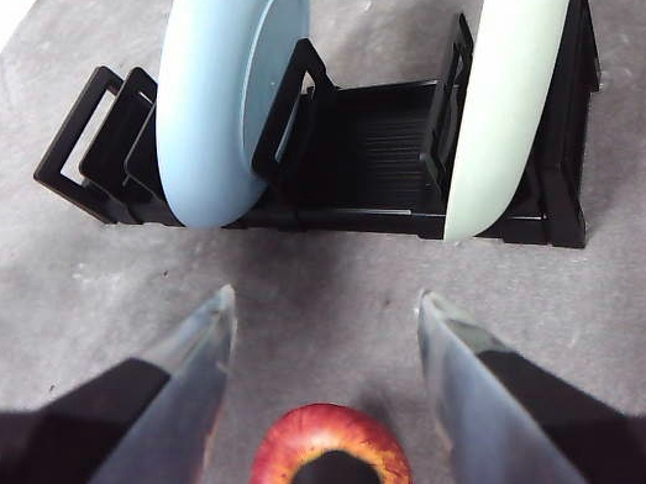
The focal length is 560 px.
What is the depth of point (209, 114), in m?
0.269
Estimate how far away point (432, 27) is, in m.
0.436
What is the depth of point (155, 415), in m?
0.082
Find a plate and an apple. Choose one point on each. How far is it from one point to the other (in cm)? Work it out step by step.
Plate: at (239, 16), depth ≈ 26.6 cm
Apple: at (313, 441), depth ≈ 24.6 cm
Gap in the image plane ≈ 19.7 cm
Depth gap = 26.6 - 24.6 = 2.0 cm
Total distance = √(gap in the image plane² + depth gap²) = √(19.7² + 2.0²) = 19.8 cm
